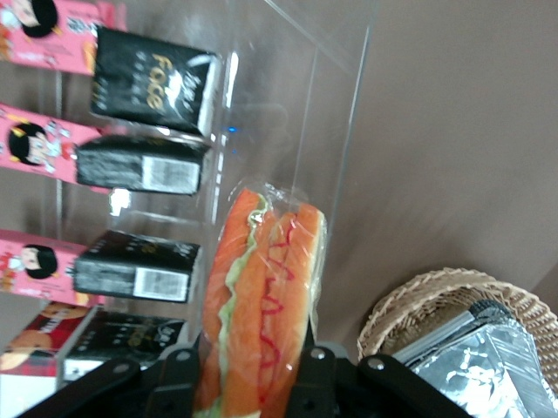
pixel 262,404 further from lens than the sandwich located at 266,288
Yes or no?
No.
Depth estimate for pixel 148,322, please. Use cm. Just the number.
26.7
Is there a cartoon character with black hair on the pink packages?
Yes, the pink packages show a cartoon character with black hair.
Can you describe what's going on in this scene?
A dark gripper reaches in from the bottom of the view, with a plastic-wrapped hot-dog-style toy or snack between its jaws. On the left, small pink and black packages are arranged in a clear plastic holder, and a woven basket with shiny silver packaging sits at the lower right against a plain greyish-brown surface.
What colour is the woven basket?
The woven basket is a light tan brown.
